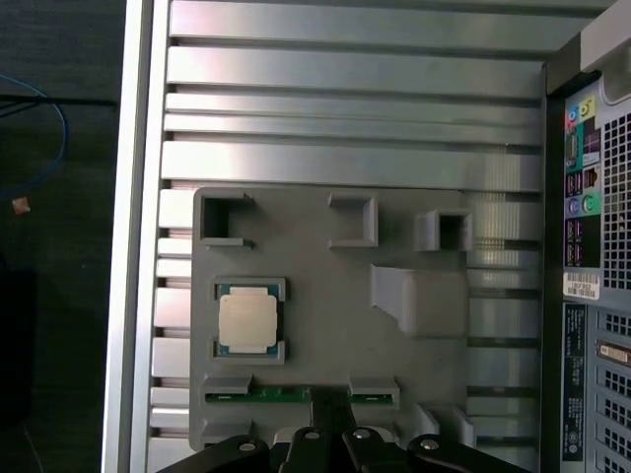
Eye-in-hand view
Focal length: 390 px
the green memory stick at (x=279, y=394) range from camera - 0.29 m
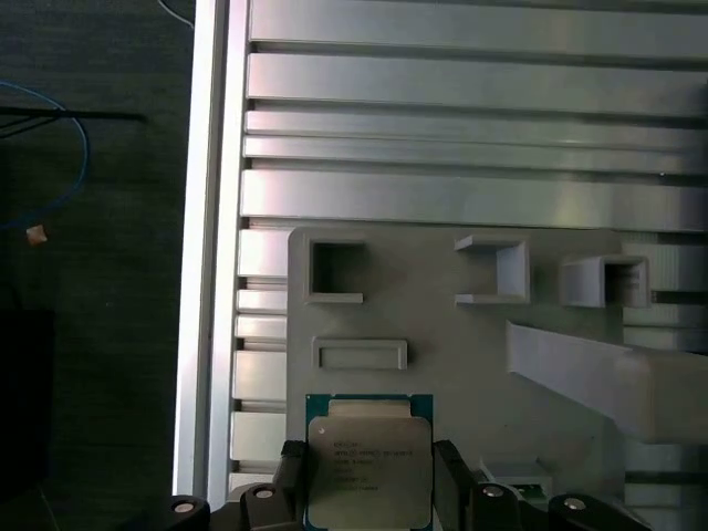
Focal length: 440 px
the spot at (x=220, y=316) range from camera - 0.29 m
